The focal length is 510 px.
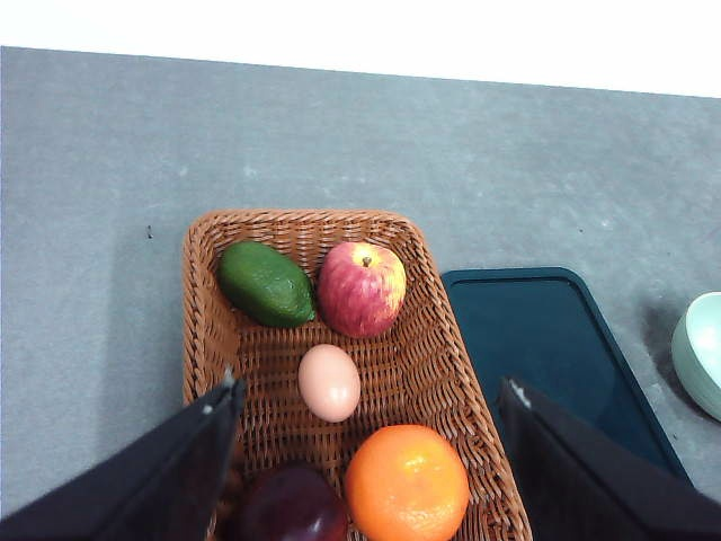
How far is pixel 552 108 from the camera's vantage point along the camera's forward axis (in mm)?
757

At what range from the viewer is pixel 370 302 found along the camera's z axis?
382 millimetres

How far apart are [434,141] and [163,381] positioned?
16.78 inches

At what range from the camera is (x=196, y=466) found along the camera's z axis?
9.8 cm

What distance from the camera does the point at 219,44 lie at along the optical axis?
0.64m

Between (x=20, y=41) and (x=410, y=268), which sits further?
(x=20, y=41)

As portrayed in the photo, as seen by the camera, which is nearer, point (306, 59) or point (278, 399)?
point (278, 399)

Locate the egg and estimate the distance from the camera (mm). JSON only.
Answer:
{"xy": [329, 382], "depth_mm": 357}

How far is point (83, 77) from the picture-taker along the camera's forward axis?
57.5 cm

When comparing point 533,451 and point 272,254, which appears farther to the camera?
point 272,254

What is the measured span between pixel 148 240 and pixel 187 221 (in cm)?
4.0

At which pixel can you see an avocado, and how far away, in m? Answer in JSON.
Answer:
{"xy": [267, 285], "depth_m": 0.384}

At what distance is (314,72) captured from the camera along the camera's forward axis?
0.68 metres

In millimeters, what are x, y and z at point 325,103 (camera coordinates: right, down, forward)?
(-63, -209, 643)

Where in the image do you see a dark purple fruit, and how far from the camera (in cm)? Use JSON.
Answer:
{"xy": [291, 503], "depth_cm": 28.4}

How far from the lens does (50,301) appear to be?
0.40m

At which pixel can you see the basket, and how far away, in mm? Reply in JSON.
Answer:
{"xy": [204, 327], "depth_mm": 350}

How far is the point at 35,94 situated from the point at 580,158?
653 millimetres

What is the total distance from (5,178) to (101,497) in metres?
0.50

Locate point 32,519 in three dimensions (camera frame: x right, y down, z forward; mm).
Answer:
(-48, 35, 71)

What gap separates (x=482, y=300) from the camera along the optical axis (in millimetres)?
494

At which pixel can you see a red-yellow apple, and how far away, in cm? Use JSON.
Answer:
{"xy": [361, 289], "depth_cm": 37.8}
